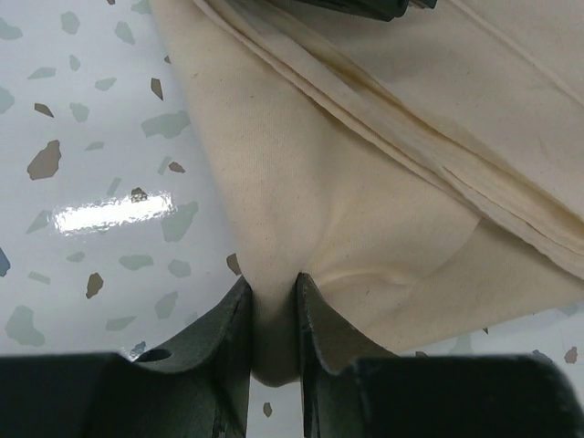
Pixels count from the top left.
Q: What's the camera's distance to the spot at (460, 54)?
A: Roughly 16.2cm from the viewpoint.
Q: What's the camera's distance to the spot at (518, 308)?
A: Roughly 16.9cm from the viewpoint.
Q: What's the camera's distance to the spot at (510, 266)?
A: Roughly 16.6cm from the viewpoint.
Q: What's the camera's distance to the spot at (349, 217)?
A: Roughly 14.6cm from the viewpoint.
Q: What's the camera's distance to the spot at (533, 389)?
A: Roughly 3.2cm from the viewpoint.
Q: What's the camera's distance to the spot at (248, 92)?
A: Roughly 14.2cm from the viewpoint.
